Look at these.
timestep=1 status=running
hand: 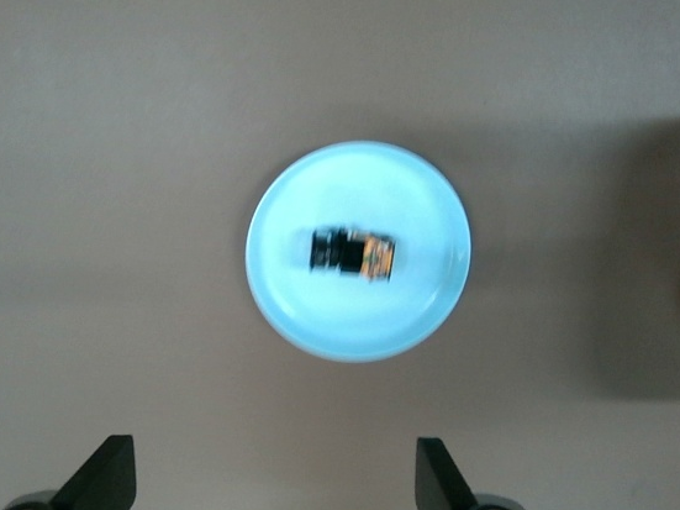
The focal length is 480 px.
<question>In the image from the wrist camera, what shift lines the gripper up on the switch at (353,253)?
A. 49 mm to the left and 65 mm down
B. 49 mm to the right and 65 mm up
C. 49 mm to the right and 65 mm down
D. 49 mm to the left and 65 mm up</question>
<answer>B</answer>
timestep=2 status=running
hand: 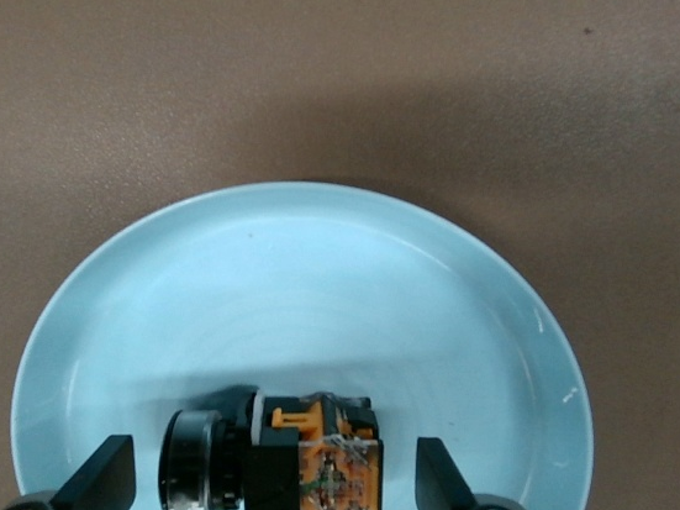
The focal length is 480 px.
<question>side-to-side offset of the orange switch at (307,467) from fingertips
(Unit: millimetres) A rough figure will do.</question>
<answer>11 mm to the right.</answer>
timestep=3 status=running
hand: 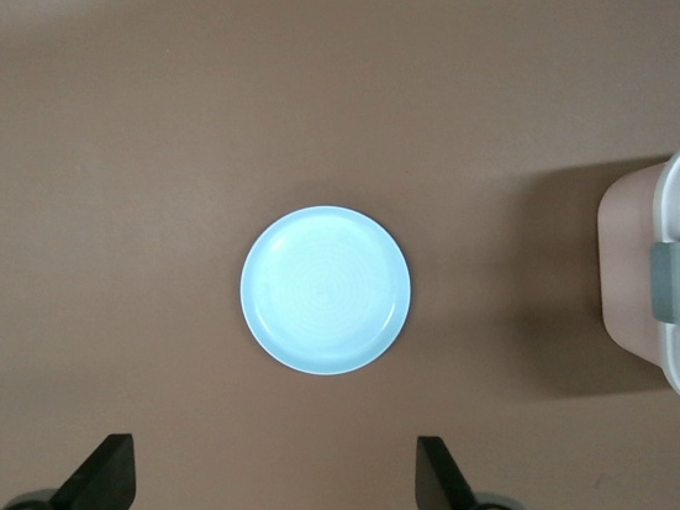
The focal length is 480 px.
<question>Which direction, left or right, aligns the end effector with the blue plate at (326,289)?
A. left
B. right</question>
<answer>B</answer>
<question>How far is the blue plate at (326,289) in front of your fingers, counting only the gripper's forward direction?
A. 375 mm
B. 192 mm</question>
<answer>A</answer>
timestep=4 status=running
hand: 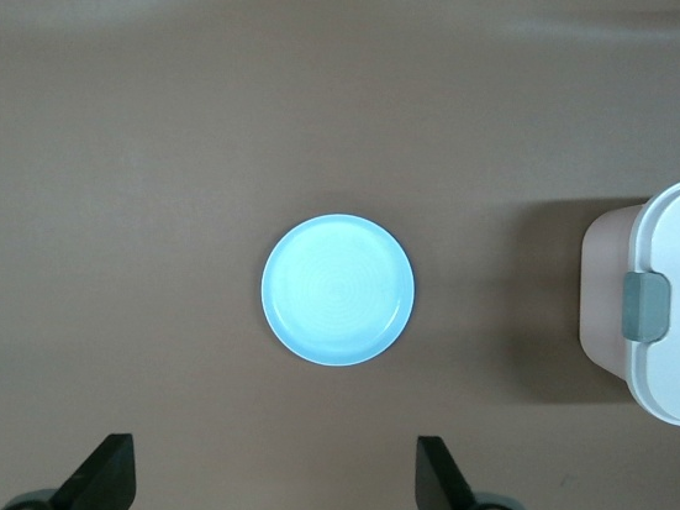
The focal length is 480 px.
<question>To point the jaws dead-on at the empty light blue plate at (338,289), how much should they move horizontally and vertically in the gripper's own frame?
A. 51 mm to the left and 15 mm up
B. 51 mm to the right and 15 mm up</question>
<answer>B</answer>
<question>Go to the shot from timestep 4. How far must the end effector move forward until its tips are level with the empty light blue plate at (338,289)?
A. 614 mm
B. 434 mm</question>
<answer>B</answer>
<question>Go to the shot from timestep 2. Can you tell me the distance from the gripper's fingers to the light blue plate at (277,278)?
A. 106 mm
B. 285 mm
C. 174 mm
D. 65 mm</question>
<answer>D</answer>
